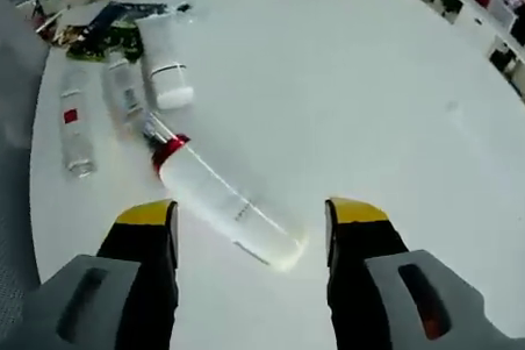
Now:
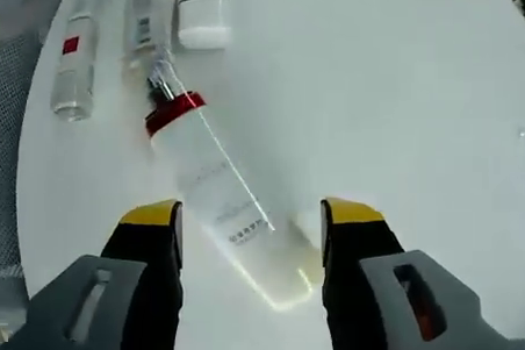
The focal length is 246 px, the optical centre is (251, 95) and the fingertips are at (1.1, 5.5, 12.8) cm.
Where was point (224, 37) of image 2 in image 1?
[190, 96]
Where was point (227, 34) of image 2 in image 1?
[191, 93]
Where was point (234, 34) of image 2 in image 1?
[196, 91]
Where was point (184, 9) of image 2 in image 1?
[155, 80]
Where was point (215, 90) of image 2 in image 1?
[193, 134]
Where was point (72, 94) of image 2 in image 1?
[83, 153]
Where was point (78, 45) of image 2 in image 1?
[77, 115]
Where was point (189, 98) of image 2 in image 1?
[178, 139]
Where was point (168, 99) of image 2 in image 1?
[162, 143]
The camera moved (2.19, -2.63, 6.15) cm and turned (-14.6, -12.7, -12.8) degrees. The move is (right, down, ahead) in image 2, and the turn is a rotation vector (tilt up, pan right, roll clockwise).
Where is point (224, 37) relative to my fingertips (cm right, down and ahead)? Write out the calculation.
Match in image 1: (190, 96)
Lens distortion: small
Without the rotation = (190, 96) rotated by (14.6, 12.7, 12.8) degrees = (253, 25)
Parallax in x = 253 - 224 = 29 px
Pixels from centre = 253 - 251 = 2 px
Depth = (focal length * move right - pixels from centre * move ahead) / parallax = (246 * 2.19 - 2 * 6.15) / 29 = (538.74 - 12.3) / 29 = 526.44 / 29 = 18.2 cm
Right of the camera = (x - centre x) * depth / focal length = (224 - 251) * 18.2 / 246 = -2.0 cm
Down from the camera = (y - centre y) * depth / focal length = (37 - 95) * 18.2 / 246 = -4.3 cm
From the fingertips = (right, down, depth) - fingertips = (-2.0, -4.3, 18.2) - (1.1, 5.5, 12.8) = (-3.1, -9.8, 5.4) cm
Would the fingertips close on that exact spot? no
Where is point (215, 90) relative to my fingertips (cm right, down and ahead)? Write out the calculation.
Match in image 1: (193, 134)
Lens distortion: small
Without the rotation = (193, 134) rotated by (14.6, 12.7, 12.8) degrees = (248, 64)
Parallax in x = 248 - 215 = 33 px
Pixels from centre = 248 - 251 = -3 px
Depth = (focal length * move right - pixels from centre * move ahead) / parallax = (246 * 2.19 - (-3) * 6.15) / 33 = (538.74 - (-18.45)) / 33 = 557.19 / 33 = 16.9 cm
Right of the camera = (x - centre x) * depth / focal length = (215 - 251) * 16.9 / 246 = -2.5 cm
Down from the camera = (y - centre y) * depth / focal length = (90 - 95) * 16.9 / 246 = -0.3 cm
From the fingertips = (right, down, depth) - fingertips = (-2.5, -0.3, 16.9) - (1.1, 5.5, 12.8) = (-3.6, -5.8, 4.1) cm
Would the fingertips close on that exact spot? no
